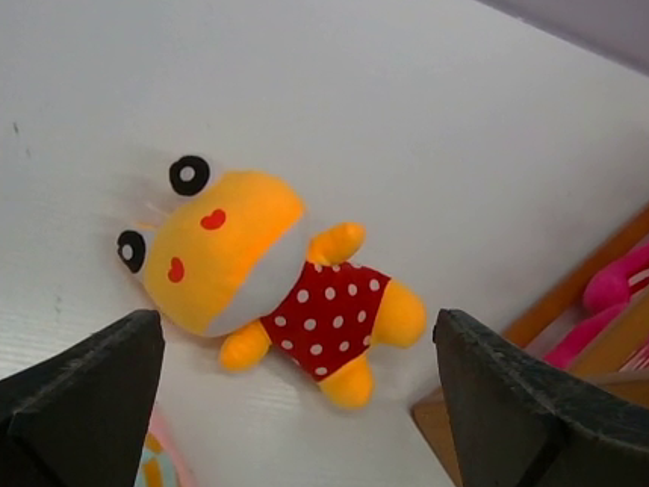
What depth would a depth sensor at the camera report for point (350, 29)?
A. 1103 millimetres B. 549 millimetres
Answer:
B
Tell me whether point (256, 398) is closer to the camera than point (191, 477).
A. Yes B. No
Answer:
B
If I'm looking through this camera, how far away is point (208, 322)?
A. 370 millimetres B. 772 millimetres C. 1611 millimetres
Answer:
A
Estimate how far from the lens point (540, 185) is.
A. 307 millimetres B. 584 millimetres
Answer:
B
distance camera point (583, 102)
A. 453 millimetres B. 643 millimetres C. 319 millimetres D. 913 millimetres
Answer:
B
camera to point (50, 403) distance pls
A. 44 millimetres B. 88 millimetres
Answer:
B
